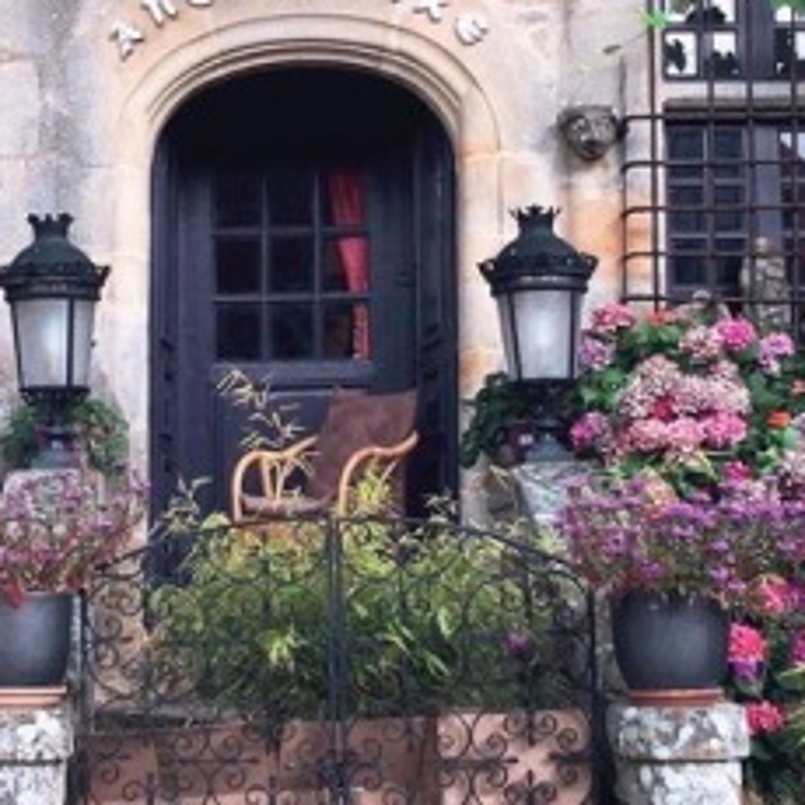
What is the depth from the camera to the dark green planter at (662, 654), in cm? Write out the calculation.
Opposite edges: (611, 646), (729, 646)
Physical span across the line of sight ~ 25.2 cm
Span in the image = 729 - 611 = 118 px
Focal length ~ 1960 px
Distance = focal length * physical span / span in the image = 1960 * 25.2 / 118 = 418.6 cm
